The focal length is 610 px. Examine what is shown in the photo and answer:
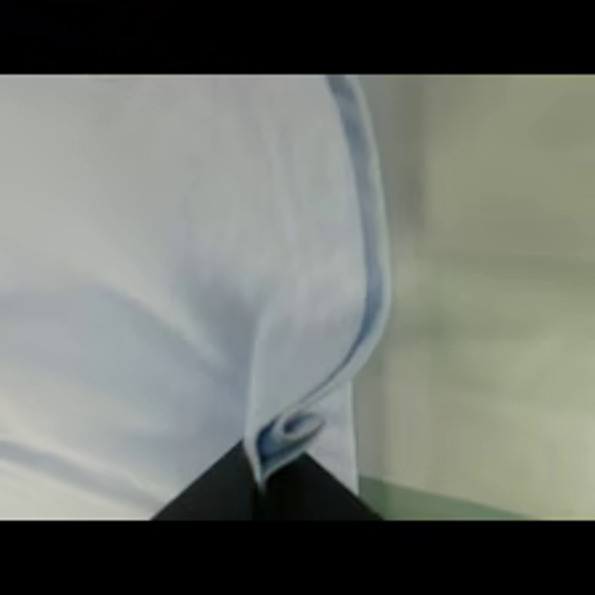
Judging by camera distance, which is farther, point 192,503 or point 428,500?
point 428,500

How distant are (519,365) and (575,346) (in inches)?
0.57

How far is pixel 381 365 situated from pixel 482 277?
1.67 inches

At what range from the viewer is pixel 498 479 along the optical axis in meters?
0.185

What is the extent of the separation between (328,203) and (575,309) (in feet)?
0.220

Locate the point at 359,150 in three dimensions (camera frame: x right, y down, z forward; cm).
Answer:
(2.6, -4.5, 15.3)

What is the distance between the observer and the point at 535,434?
170 mm

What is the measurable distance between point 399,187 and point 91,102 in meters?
0.094

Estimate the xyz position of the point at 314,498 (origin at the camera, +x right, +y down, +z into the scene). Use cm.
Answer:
(1.3, 3.9, 14.2)

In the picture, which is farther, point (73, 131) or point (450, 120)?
point (73, 131)

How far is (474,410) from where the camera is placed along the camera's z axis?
175mm

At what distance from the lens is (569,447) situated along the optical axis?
0.167 meters

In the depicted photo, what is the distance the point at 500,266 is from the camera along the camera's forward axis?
15.1 cm

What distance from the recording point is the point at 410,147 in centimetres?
14.6

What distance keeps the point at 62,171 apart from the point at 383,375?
122mm

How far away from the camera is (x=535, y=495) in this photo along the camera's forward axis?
182 mm

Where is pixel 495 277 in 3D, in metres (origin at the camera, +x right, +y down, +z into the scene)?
(0.060, -0.013, 0.153)

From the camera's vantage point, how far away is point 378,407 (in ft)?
0.631

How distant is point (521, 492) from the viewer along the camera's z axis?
18.4 cm

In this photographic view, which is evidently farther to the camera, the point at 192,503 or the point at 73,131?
the point at 73,131
